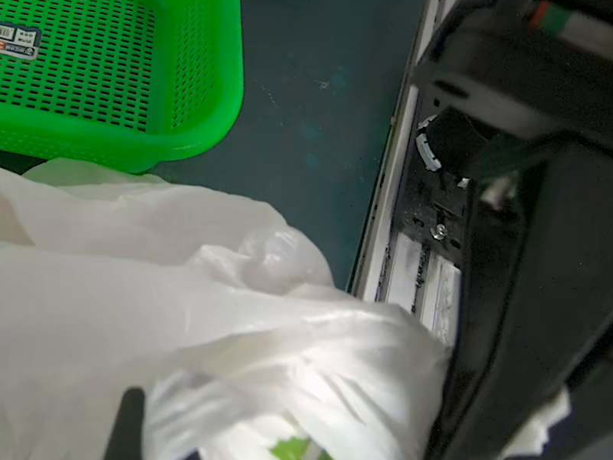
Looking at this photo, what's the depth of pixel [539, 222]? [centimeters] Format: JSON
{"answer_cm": 11.7}

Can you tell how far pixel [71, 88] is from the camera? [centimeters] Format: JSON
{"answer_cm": 38.1}

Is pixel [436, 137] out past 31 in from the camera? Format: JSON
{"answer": false}

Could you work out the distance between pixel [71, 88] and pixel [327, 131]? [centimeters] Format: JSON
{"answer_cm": 23.6}

